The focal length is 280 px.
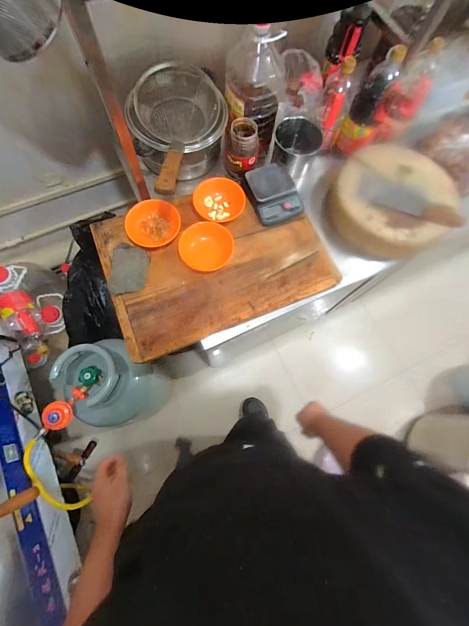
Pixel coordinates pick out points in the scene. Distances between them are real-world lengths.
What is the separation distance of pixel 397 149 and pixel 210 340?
815 millimetres

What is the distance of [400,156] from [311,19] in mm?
735

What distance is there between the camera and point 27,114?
96.2 centimetres

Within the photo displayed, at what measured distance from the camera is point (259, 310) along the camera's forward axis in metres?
0.790

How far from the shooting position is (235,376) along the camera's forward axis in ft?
5.486

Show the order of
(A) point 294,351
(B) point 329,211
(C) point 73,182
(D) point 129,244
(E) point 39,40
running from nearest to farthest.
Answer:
(E) point 39,40
(D) point 129,244
(B) point 329,211
(C) point 73,182
(A) point 294,351

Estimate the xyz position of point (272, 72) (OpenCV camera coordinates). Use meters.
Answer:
(0.103, -0.652, 0.756)

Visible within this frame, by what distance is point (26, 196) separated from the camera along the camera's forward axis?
4.199ft

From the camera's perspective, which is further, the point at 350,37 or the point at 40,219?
the point at 40,219

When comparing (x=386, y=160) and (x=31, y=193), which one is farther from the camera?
(x=31, y=193)

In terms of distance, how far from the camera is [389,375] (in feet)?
5.934

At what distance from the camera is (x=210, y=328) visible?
2.468 ft

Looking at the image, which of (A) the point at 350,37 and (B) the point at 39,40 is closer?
(B) the point at 39,40

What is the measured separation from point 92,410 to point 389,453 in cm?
95.9

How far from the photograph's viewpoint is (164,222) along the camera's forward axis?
0.822 m

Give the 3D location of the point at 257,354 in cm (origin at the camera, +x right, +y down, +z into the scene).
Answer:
(14.1, 25.1, 167.9)

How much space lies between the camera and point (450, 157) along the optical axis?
94.6 cm

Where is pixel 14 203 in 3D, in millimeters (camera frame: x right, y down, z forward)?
(-1012, -503, 1276)

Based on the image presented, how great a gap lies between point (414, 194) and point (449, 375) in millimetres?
1242

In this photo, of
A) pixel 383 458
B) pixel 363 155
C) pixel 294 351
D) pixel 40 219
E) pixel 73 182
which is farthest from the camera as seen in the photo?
pixel 294 351

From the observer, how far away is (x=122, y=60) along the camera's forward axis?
91.8 cm

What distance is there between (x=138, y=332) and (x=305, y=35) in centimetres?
135.5

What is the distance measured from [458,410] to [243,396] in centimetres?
122.0
